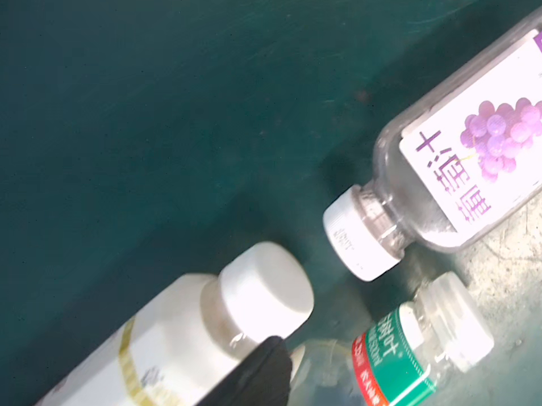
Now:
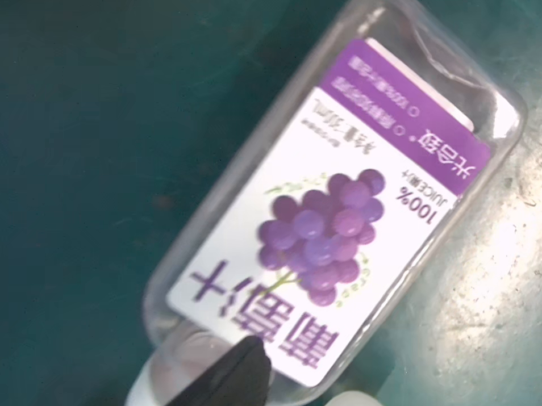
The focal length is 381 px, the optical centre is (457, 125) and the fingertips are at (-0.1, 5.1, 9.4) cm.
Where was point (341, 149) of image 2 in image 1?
[533, 81]
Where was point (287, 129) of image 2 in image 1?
[503, 59]
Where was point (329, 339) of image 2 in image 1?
[484, 208]
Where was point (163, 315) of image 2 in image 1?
[392, 154]
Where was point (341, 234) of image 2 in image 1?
[513, 139]
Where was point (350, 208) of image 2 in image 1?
[524, 122]
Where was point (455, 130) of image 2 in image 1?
out of view
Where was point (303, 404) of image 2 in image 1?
[453, 250]
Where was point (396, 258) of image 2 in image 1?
out of view
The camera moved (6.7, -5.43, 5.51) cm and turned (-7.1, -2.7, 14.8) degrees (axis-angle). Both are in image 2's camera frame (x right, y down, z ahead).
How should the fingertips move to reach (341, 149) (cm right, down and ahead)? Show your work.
Same point in image 1: (533, 81)
Lens distortion: small
Without the rotation = (533, 81) rotated by (7.1, 2.7, -14.8) degrees = (533, 11)
Disparity in x = 533 - 341 = 192 px
Pixels from centre = 533 - 457 = 76 px
Depth = (focal length · move right - pixels from centre · move ahead) / disparity = (381 · 6.7 - 76 · 5.51) / 192 = (2552.7 - 418.76) / 192 = 2133.94 / 192 = 11.1 cm
Right of the camera = (x - centre x) · depth / focal length = (341 - 457) · 11.1 / 381 = -3.4 cm
Down from the camera = (y - centre y) · depth / focal length = (149 - 125) · 11.1 / 381 = 0.7 cm
Offset = (right, down, depth) - fingertips = (-3.4, 0.7, 11.1) - (-0.1, 5.1, 9.4) = (-3.3, -4.4, 1.7) cm
Would closing now pinch that exact spot? no
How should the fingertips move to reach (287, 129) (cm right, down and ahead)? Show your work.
Same point in image 1: (503, 59)
Lens distortion: small
Without the rotation = (503, 59) rotated by (7.1, 2.7, -14.8) degrees = (498, -3)
Disparity in x = 498 - 287 = 211 px
Pixels from centre = 498 - 457 = 41 px
Depth = (focal length · move right - pixels from centre · move ahead) / disparity = (381 · 6.7 - 41 · 5.51) / 211 = (2552.7 - 225.91) / 211 = 2326.79 / 211 = 11.0 cm
Right of the camera = (x - centre x) · depth / focal length = (287 - 457) · 11.0 / 381 = -4.9 cm
Down from the camera = (y - centre y) · depth / focal length = (129 - 125) · 11.0 / 381 = 0.1 cm
Offset = (right, down, depth) - fingertips = (-4.9, 0.1, 11.0) - (-0.1, 5.1, 9.4) = (-4.8, -5.0, 1.6) cm
Would closing now pinch that exact spot? no
